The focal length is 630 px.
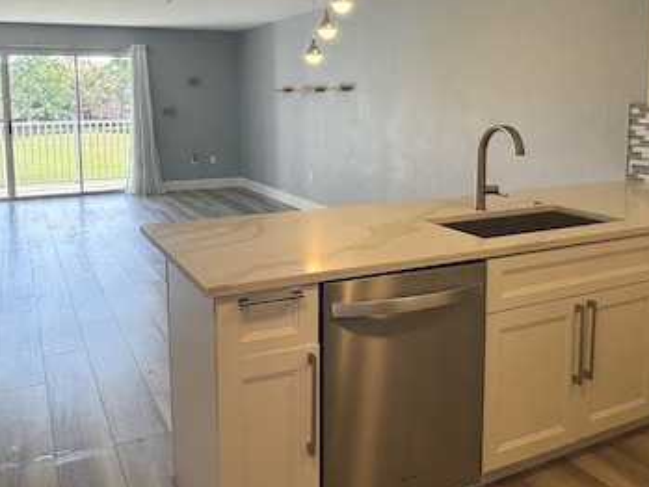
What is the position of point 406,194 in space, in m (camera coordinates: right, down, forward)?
(0.71, -0.44, 5.44)

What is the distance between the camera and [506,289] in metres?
2.13

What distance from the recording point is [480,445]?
2223 millimetres

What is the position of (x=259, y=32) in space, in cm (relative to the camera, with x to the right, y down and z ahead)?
(-89, -288, 824)

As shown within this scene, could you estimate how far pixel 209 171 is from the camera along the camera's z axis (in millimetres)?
9265

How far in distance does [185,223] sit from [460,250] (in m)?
1.00

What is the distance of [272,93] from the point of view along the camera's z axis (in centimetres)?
810

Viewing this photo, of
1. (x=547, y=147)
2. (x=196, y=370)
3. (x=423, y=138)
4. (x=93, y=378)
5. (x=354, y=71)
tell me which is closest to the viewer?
(x=196, y=370)

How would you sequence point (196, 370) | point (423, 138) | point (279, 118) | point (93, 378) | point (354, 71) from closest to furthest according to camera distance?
point (196, 370) → point (93, 378) → point (423, 138) → point (354, 71) → point (279, 118)

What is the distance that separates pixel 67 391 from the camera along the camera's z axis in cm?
302

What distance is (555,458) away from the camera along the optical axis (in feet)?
8.18

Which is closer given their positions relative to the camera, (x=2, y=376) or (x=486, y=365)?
(x=486, y=365)

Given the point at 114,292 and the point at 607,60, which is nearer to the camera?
the point at 607,60

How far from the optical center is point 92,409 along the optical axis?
2857 mm

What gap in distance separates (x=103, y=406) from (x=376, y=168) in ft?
11.9

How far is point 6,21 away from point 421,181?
5.76 meters

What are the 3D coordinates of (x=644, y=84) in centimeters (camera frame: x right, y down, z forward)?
(171, -86, 331)

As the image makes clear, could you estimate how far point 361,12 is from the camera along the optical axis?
5.75 meters

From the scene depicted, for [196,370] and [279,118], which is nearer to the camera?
[196,370]

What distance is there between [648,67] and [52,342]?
3549mm

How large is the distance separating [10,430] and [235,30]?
23.5 ft

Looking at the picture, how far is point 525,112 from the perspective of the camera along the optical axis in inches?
162

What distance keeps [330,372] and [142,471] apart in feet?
3.21
